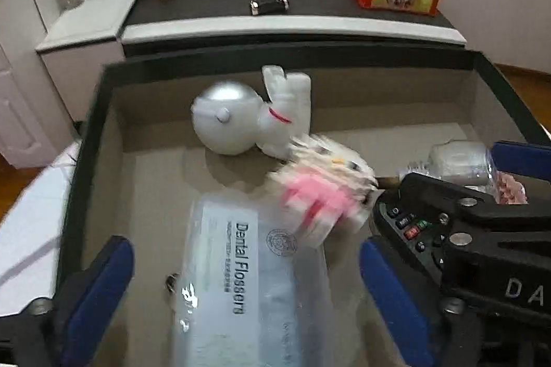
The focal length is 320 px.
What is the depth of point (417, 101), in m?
0.23
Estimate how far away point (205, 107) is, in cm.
17.2
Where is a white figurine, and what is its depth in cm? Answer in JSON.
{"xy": [232, 117], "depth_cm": 16.9}
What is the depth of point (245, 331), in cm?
10.2
